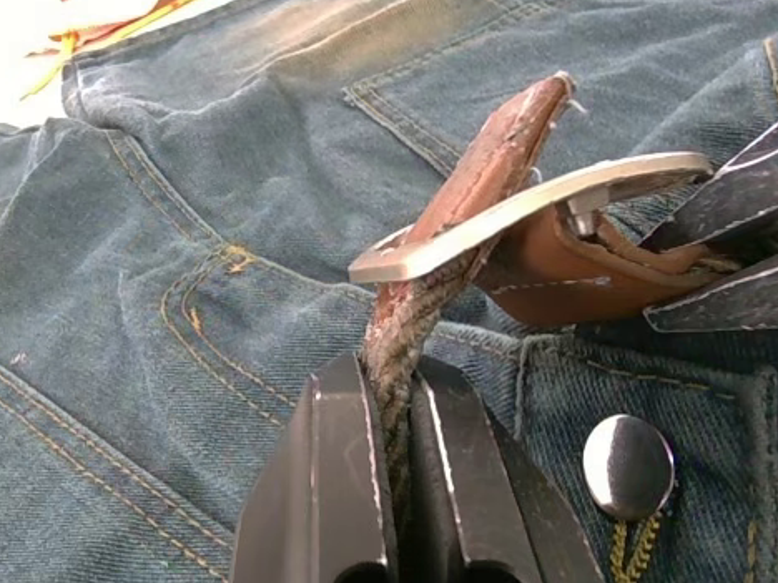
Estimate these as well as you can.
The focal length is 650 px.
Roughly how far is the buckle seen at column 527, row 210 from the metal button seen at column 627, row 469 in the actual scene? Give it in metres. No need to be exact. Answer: Approx. 0.05 m.
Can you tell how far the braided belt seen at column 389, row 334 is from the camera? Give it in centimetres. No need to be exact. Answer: Approx. 8 cm.
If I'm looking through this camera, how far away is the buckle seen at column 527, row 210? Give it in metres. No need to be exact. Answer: Approx. 0.08 m.
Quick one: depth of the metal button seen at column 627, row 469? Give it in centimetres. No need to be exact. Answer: Approx. 10 cm.
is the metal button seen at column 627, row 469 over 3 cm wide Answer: No.
